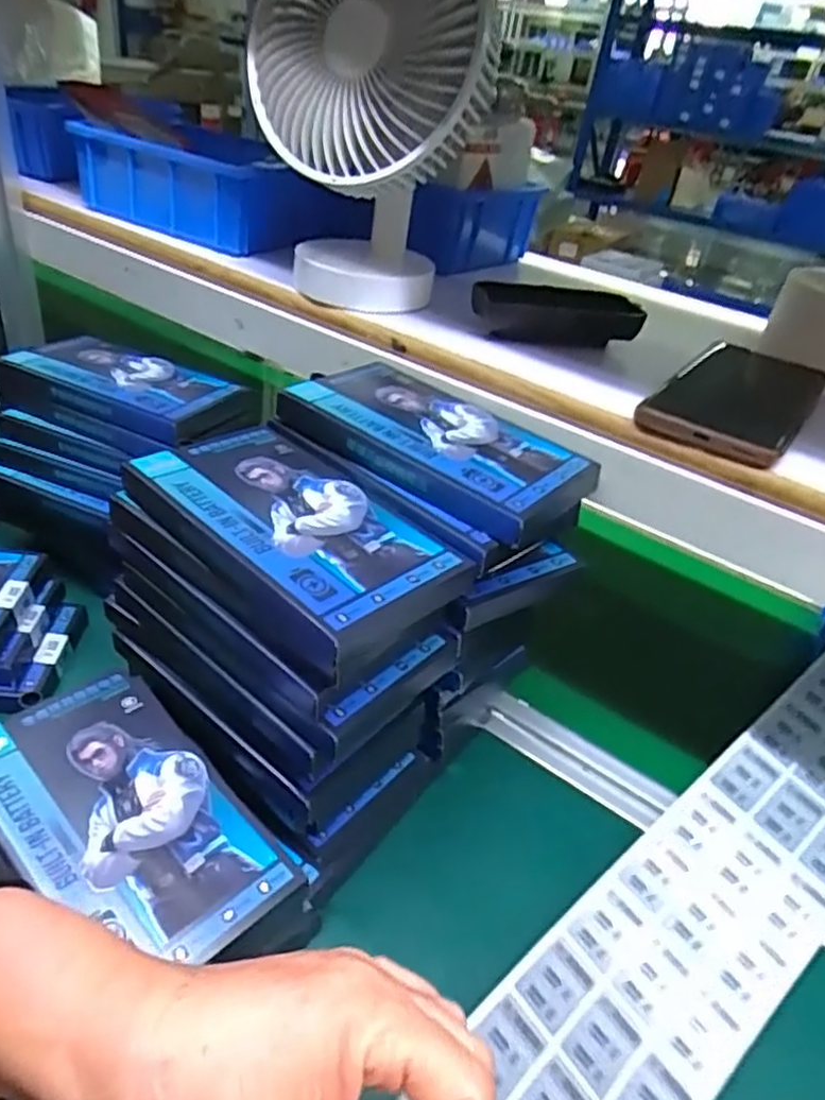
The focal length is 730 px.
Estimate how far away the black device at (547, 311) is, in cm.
49.2
